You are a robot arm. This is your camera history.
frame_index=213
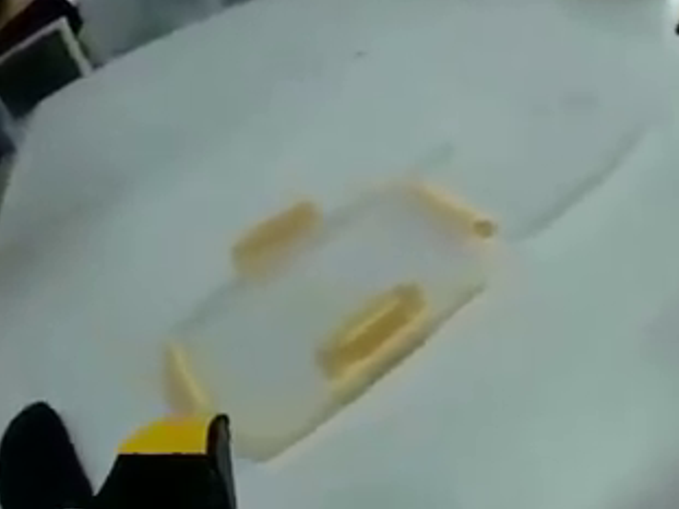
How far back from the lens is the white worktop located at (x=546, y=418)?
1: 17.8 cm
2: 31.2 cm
1
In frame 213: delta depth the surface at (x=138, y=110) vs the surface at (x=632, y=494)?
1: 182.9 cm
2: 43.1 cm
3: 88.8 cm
2
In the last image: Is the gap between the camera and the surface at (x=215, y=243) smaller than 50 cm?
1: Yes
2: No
1
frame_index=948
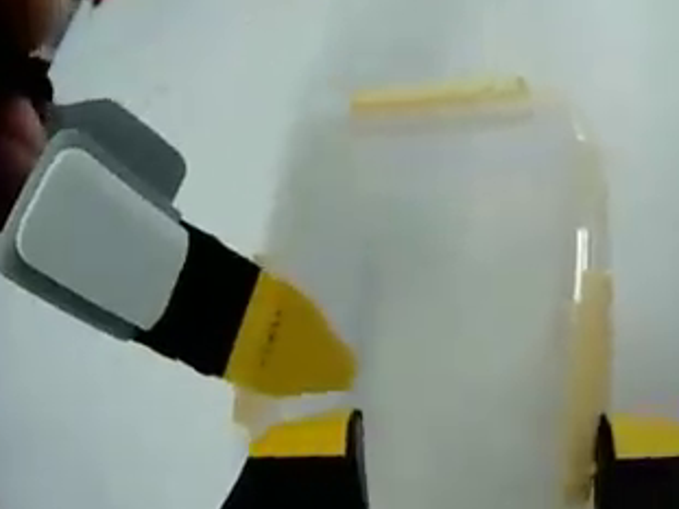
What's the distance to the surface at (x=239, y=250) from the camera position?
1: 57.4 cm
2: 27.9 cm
2
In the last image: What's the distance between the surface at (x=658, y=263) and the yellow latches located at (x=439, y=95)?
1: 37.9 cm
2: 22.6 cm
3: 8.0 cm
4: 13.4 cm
4
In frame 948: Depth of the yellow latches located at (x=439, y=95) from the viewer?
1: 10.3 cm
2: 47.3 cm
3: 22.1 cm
3
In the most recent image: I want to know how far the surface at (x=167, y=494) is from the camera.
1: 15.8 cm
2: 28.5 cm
2
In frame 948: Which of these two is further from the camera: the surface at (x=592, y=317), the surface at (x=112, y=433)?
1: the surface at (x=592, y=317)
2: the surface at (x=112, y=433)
2
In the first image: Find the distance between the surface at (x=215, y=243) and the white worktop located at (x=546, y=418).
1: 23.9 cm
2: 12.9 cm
1
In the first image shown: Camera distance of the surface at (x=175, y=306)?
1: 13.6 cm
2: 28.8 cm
2
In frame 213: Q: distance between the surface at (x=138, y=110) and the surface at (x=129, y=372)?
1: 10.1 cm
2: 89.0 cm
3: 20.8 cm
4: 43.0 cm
4
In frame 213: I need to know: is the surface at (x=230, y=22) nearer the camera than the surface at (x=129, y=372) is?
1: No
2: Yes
1
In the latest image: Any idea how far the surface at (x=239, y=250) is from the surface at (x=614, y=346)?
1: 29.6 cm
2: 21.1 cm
2
